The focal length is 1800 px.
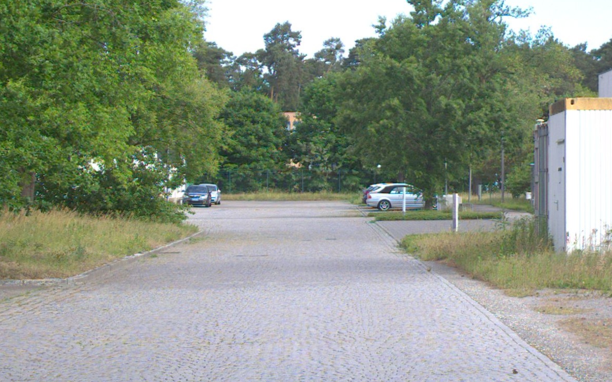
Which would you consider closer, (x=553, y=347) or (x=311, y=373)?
(x=311, y=373)

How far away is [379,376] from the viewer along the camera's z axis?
1384cm

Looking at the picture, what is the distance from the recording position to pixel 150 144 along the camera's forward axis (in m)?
55.0

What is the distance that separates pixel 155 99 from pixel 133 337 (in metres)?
29.6

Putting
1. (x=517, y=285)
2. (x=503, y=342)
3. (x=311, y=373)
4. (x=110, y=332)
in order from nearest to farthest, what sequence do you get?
1. (x=311, y=373)
2. (x=503, y=342)
3. (x=110, y=332)
4. (x=517, y=285)

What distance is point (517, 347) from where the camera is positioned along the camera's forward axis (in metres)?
16.3

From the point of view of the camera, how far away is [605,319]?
19.4 meters

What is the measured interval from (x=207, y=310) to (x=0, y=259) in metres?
9.31

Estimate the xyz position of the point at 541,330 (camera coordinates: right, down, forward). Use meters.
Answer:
(2.36, 1.40, 18.02)

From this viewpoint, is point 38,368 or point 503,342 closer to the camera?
point 38,368

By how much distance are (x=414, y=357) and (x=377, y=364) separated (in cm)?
77

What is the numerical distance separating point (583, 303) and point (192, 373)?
8.78 m

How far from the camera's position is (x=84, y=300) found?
24433 mm

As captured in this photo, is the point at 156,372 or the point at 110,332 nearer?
the point at 156,372

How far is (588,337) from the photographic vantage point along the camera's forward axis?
57.5 ft

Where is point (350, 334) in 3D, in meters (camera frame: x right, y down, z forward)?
(0.44, 1.41, 17.83)

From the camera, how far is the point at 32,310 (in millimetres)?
22297

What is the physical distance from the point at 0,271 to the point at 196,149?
29209mm

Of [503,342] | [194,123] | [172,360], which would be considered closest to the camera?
[172,360]

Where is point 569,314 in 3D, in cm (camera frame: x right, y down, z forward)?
(299, 139, 2027)

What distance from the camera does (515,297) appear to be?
76.8 ft

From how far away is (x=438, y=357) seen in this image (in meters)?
15.3

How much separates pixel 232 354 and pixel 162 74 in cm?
3159
